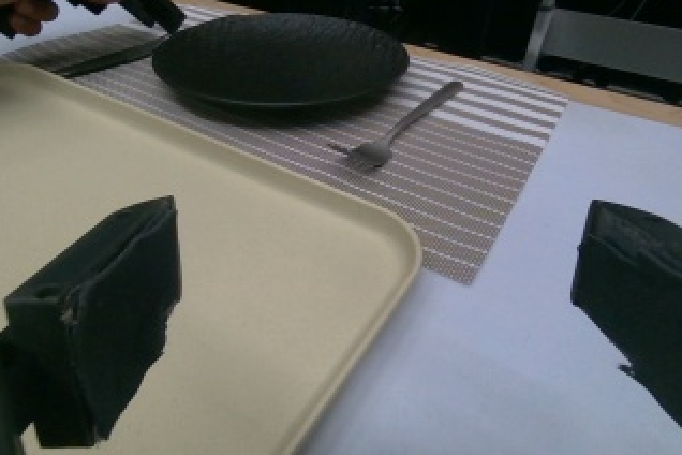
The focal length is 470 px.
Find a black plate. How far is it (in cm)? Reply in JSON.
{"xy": [269, 61], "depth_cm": 40.4}
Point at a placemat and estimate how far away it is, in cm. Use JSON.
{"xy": [451, 181], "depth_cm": 28.3}
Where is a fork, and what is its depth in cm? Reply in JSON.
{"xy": [369, 155], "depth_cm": 29.9}
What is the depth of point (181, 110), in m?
0.344
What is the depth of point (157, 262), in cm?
8.3
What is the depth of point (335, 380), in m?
0.164
